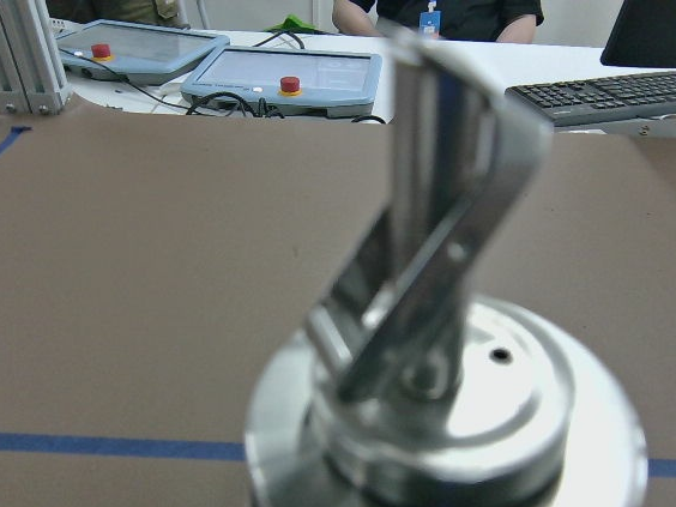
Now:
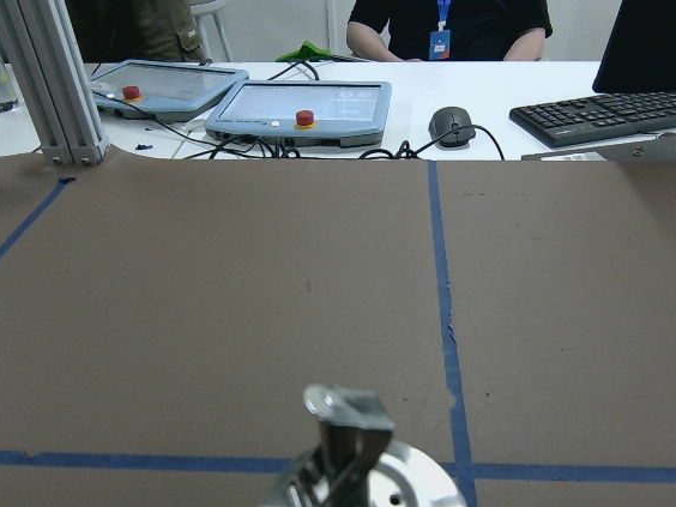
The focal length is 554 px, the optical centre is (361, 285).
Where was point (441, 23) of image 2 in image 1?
[431, 4]
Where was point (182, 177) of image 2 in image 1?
[153, 132]
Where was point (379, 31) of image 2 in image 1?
[367, 10]
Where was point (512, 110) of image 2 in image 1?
[508, 89]
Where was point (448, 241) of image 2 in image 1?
hidden
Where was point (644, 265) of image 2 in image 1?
[666, 241]
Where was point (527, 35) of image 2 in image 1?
[519, 21]
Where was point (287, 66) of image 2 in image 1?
[270, 35]
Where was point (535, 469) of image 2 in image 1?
hidden
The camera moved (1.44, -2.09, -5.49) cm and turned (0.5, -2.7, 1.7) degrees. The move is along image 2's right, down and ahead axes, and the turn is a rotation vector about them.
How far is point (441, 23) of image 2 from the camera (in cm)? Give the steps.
In image 1: (431, 4)
Lens distortion: small
Corrected for the turn = (431, 4) rotated by (-0.5, 2.7, -1.7) degrees = (449, 6)
Disparity in y = 6 - 23 = -17 px
Pixels from centre = 6 - 285 = -279 px
Depth = (focal length * move down - pixels from centre * move ahead) / disparity = (554 * (-2.09) - (-279) * (-5.49)) / (-17) = (-1157.86 - 1531.71) / (-17) = -2689.57 / (-17) = 158.2 cm
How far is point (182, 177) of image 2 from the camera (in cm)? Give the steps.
In image 1: (153, 132)
Lens distortion: small
Corrected for the turn = (153, 132) rotated by (-0.5, 2.7, -1.7) degrees = (178, 145)
Disparity in y = 145 - 177 = -32 px
Pixels from centre = 145 - 285 = -140 px
Depth = (focal length * move down - pixels from centre * move ahead) / disparity = (554 * (-2.09) - (-140) * (-5.49)) / (-32) = (-1157.86 - 768.6) / (-32) = -1926.46 / (-32) = 60.2 cm
